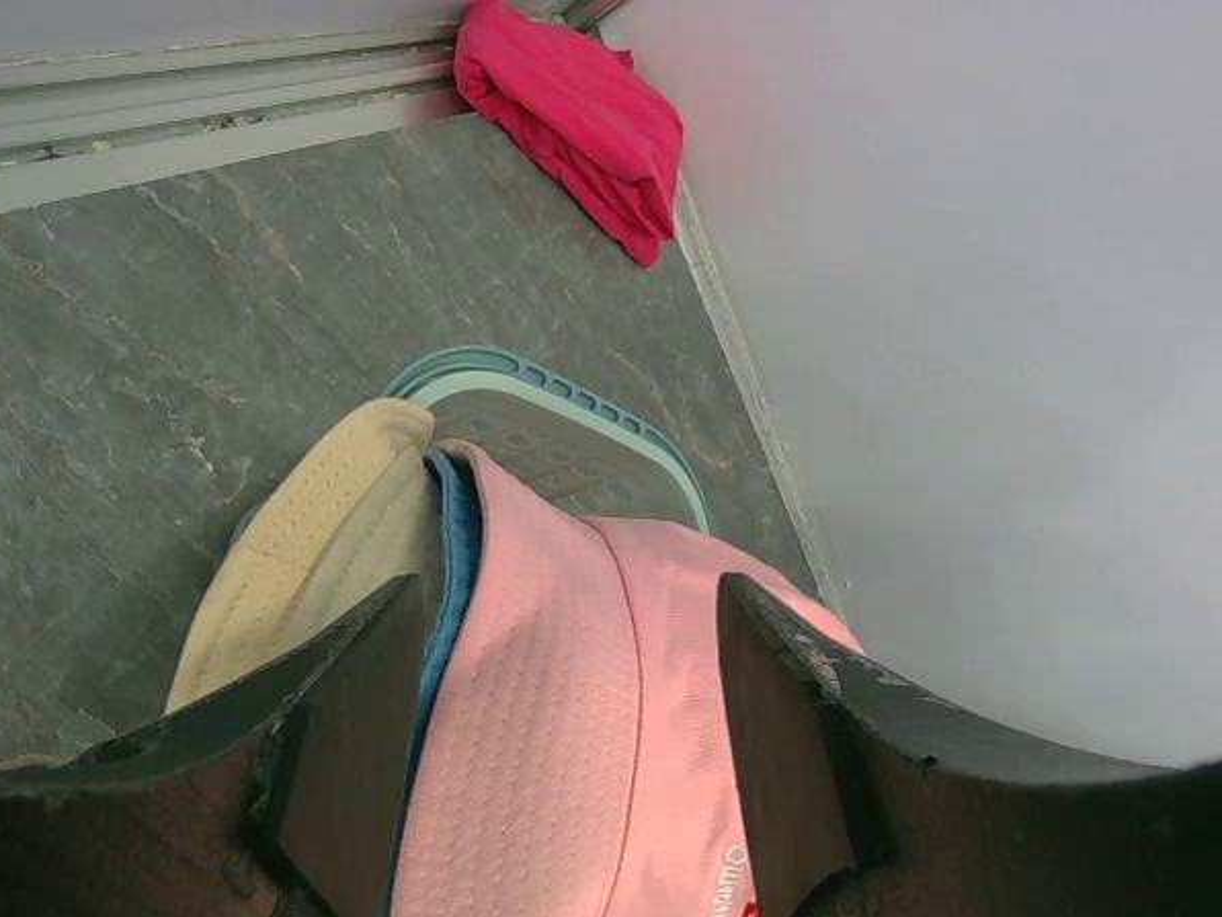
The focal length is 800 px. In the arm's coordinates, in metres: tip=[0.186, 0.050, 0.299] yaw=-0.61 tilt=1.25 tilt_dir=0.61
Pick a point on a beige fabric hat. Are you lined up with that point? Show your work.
Beige fabric hat: pixel (351, 522)
Spot straight below the gripper: (93, 640)
Error right in the picture: about -0.002 m
Error up in the picture: about 0.024 m
Picture right, in the arm's axes = (cos(yaw), sin(yaw)) = (cos(-0.61), sin(-0.61)) = (0.820, -0.573)
Picture up, in the arm's axes = (-sin(yaw), cos(yaw)) = (0.573, 0.820)
Move = error right * picture right + error up * picture up = -0.002 * (0.820, -0.573) + 0.024 * (0.573, 0.820) = (0.012, 0.021) m
Target = tip + move = (0.186, 0.050) + (0.012, 0.021) = (0.198, 0.071) m
Distance to move = sqrt(0.012^2 + 0.021^2) = 0.024 m
Lined up (within 0.02 m)? 0.024 >= 0.02, so no
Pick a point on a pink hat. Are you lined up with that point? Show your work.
Pink hat: pixel (575, 846)
Spot straight below the gripper: (93, 640)
Error right in the picture: about 0.038 m
Error up in the picture: about -0.054 m
Picture right, in the arm's axes = (cos(yaw), sin(yaw)) = (cos(-0.61), sin(-0.61)) = (0.820, -0.573)
Picture up, in the arm's axes = (-sin(yaw), cos(yaw)) = (0.573, 0.820)
Move = error right * picture right + error up * picture up = 0.038 * (0.820, -0.573) + (-0.054) * (0.573, 0.820) = (0.000, -0.066) m
Target = tip + move = (0.186, 0.050) + (0.000, -0.066) = (0.186, -0.016) m
Distance to move = sqrt(0.000^2 + (-0.066)^2) = 0.066 m
Lined up (within 0.02 m)? 0.066 >= 0.02, so no
